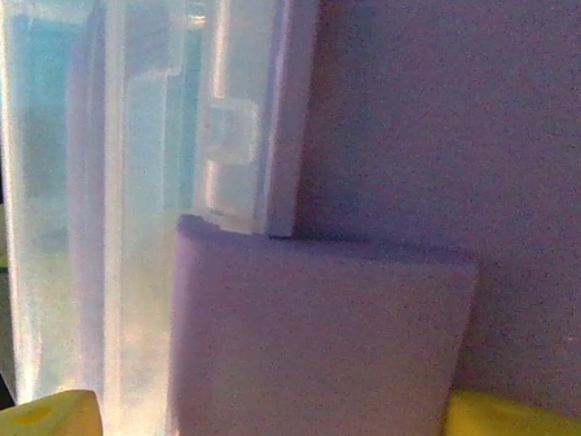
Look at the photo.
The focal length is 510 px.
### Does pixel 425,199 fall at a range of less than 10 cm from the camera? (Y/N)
Y

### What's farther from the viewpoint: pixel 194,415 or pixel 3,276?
For pixel 194,415 versus pixel 3,276, the deeper object is pixel 3,276.

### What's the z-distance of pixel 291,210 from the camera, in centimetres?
Pixel 291,210 appears at a camera distance of 7.9 cm.

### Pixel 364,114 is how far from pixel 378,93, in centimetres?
A string stretched from pixel 378,93 to pixel 364,114 would measure 0.4 cm.

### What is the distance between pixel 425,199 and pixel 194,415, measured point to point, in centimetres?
distance from pixel 425,199 to pixel 194,415 is roughly 5.1 cm

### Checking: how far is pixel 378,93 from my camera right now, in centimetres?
Pixel 378,93 is at a depth of 7.6 cm.

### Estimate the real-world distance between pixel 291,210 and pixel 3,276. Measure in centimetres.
The direct distance between pixel 291,210 and pixel 3,276 works out to 12.2 cm.

